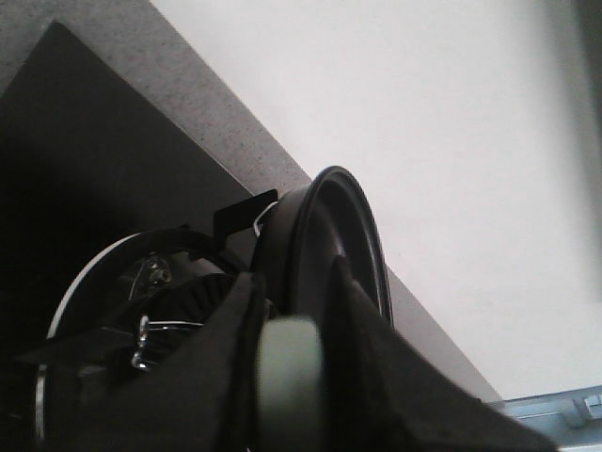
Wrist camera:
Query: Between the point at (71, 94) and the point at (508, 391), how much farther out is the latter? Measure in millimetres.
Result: That's about 788 millimetres.
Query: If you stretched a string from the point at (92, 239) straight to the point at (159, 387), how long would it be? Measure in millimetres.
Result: Just about 196 millimetres.
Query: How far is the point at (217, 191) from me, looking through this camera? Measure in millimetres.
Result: About 354 millimetres from the camera.
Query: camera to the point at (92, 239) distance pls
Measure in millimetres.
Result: Somewhere near 240 millimetres.
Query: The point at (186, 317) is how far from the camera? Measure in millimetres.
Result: The camera is 215 millimetres from the point at (186, 317).
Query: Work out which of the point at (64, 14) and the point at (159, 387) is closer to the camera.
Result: the point at (159, 387)
